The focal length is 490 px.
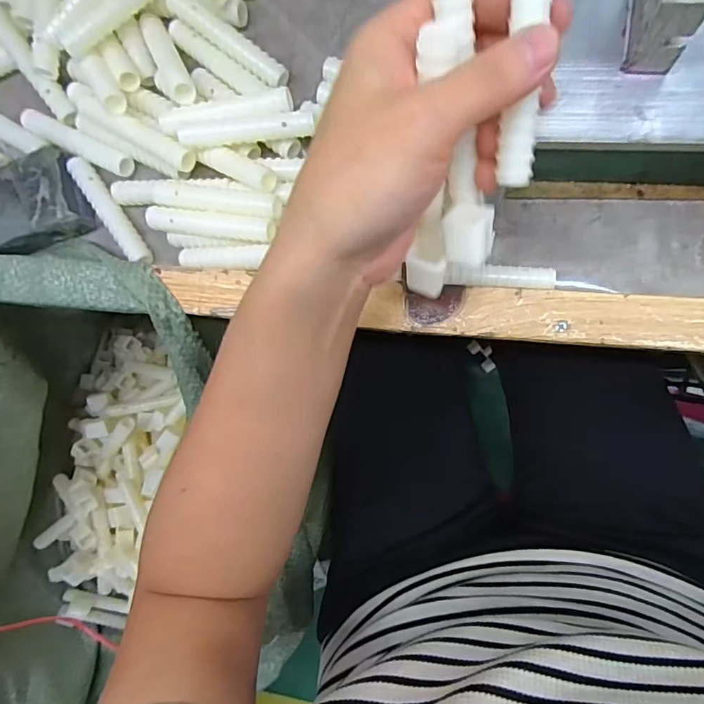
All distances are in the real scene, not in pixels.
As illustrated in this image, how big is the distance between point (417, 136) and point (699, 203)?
20.2 cm

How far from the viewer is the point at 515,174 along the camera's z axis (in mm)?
199

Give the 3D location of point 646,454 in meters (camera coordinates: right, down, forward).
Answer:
(0.254, 0.088, 0.387)

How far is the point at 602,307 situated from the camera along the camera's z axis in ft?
0.833

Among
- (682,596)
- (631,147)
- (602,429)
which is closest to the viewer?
(631,147)

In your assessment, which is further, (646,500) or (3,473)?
(3,473)

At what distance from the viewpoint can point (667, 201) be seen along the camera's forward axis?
268 mm

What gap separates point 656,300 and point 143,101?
33.4 centimetres

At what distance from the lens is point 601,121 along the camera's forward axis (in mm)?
235

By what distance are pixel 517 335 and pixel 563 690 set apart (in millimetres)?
181

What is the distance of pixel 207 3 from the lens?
31.8 cm

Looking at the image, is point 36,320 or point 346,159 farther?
point 36,320

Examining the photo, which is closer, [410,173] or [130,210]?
[410,173]

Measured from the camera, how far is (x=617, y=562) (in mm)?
342

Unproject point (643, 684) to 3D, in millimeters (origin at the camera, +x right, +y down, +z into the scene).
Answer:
(141, 161, 208)

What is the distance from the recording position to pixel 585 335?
0.839 feet

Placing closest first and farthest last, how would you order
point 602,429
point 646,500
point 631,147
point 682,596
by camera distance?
point 631,147 < point 682,596 < point 646,500 < point 602,429

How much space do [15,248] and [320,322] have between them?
0.258m

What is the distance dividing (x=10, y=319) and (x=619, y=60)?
2.175ft

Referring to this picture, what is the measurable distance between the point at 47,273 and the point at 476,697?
1.139 ft

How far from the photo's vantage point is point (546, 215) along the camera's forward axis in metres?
0.285

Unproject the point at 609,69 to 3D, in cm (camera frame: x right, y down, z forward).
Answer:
(12.7, -13.6, 23.6)

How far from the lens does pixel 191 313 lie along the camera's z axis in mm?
315
